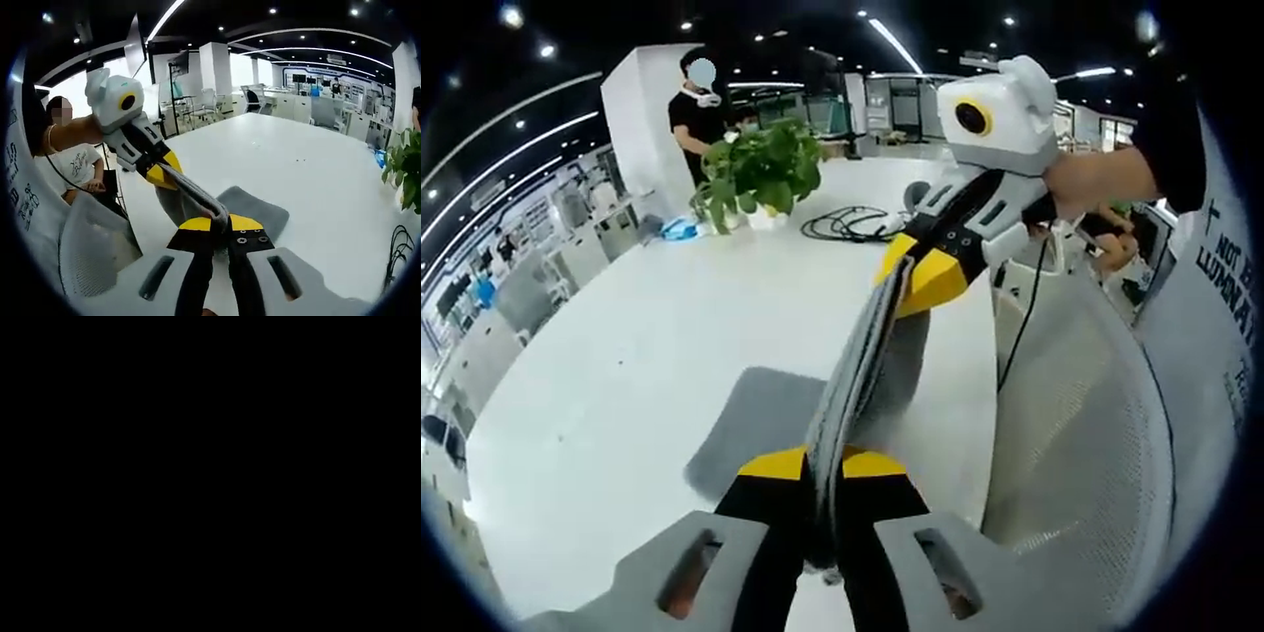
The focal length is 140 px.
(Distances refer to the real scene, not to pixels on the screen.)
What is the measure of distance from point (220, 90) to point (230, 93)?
38.0 centimetres

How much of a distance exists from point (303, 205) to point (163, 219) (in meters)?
0.382

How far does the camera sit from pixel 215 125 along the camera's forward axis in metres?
1.002

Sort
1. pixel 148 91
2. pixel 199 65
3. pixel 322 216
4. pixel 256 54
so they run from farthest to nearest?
1. pixel 256 54
2. pixel 199 65
3. pixel 148 91
4. pixel 322 216

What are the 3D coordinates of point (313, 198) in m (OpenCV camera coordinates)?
(0.278, 0.132, 0.317)

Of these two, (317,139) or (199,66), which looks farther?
(199,66)

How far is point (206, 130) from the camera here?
3.005ft

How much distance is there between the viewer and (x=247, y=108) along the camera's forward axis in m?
2.469

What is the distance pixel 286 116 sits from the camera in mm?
2540

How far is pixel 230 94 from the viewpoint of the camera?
4212 mm

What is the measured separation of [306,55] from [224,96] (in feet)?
15.356

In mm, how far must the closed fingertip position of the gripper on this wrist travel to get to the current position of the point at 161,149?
134

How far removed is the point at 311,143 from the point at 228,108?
12.713 ft

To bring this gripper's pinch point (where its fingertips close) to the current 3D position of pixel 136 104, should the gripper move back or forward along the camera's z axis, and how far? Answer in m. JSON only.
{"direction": "forward", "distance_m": 0.033}

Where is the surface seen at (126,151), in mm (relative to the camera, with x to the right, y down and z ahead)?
(-127, -3, 162)

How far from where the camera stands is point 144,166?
0.171 m

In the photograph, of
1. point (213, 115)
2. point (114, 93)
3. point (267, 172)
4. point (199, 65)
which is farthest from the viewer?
point (199, 65)

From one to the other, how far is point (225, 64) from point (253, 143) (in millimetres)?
4551

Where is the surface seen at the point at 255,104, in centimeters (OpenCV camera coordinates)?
(72.4, -94.2, 246.8)

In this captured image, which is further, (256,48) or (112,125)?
(256,48)

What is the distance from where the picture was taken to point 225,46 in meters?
3.791

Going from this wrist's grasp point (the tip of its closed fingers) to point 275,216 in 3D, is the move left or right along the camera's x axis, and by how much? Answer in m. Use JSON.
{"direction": "right", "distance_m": 0.133}

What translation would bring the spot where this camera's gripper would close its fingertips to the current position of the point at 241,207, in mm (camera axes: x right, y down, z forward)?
(51, 85, 211)

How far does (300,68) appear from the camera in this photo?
5.087m

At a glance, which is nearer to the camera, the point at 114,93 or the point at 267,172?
the point at 114,93

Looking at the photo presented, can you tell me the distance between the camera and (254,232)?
7.6 centimetres

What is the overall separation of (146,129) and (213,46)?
4841 millimetres
